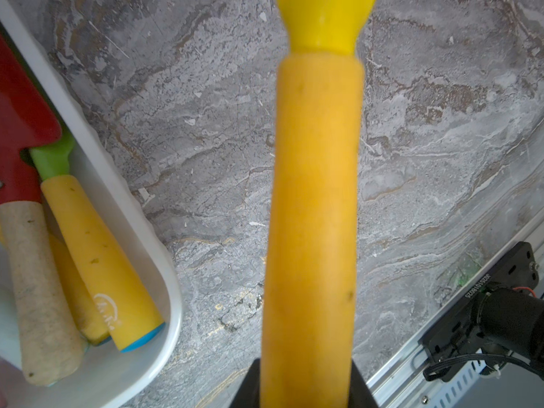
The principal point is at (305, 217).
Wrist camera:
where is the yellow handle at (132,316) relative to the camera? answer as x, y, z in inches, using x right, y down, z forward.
[-3.7, 1.9, 5.4]
